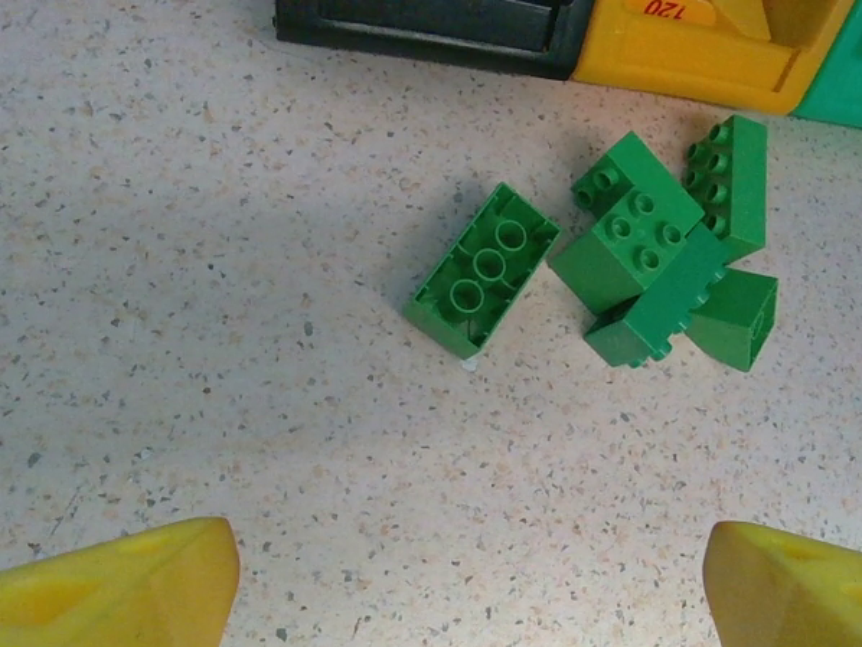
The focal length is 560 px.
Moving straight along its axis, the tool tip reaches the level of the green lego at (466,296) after 5.3 in.
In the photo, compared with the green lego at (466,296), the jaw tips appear lower.
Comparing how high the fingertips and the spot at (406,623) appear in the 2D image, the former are higher.
